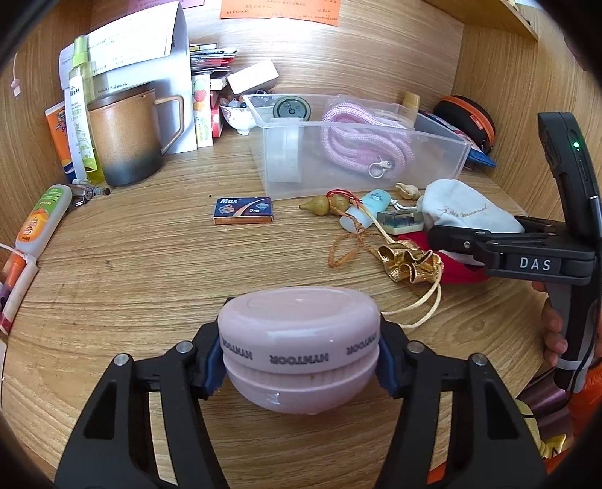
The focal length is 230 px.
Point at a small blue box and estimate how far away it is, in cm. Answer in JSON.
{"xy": [230, 209], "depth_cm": 17.9}
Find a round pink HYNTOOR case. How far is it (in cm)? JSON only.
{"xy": [300, 348], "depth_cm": 5.6}
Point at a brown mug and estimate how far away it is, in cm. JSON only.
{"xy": [124, 121], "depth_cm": 16.0}
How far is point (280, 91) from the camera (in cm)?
35.3
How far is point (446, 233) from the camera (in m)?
0.142
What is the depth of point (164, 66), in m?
0.183
